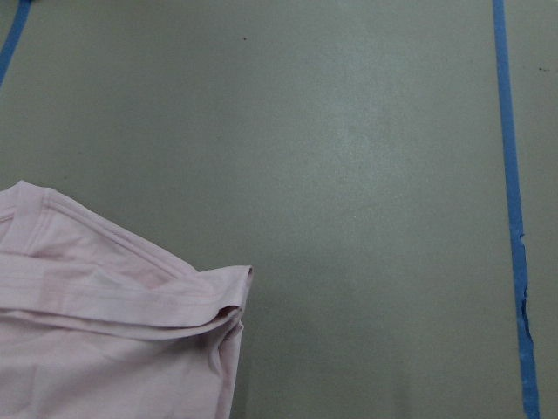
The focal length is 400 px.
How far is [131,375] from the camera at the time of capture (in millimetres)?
250

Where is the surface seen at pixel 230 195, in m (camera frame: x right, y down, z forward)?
(-0.036, -0.009, 0.291)

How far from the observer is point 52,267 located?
0.269 meters

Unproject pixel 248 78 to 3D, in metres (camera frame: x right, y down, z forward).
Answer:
(-0.025, -0.104, 0.323)

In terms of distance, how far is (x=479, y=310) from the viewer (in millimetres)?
271

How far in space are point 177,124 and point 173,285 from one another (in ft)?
0.402

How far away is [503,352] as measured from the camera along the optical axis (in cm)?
26.3

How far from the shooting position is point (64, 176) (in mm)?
290

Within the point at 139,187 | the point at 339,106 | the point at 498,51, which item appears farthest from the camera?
the point at 498,51

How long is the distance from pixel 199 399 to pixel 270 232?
4.52 inches

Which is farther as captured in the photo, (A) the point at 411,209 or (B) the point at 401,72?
(B) the point at 401,72

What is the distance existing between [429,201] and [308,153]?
9.6cm

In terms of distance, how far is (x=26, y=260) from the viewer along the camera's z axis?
0.270 m

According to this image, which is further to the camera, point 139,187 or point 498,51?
point 498,51

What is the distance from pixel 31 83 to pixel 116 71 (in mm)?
65

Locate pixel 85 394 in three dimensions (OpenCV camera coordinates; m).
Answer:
(-0.119, 0.113, 0.245)

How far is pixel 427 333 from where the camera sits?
0.266 metres

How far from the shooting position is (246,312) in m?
0.265

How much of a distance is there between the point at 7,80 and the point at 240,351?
0.274 meters

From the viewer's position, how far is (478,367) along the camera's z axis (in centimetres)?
26.0

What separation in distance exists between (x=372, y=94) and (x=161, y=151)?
0.560 ft

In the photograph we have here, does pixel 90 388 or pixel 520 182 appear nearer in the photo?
pixel 90 388

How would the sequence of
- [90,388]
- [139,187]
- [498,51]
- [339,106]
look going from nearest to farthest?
[90,388], [139,187], [339,106], [498,51]
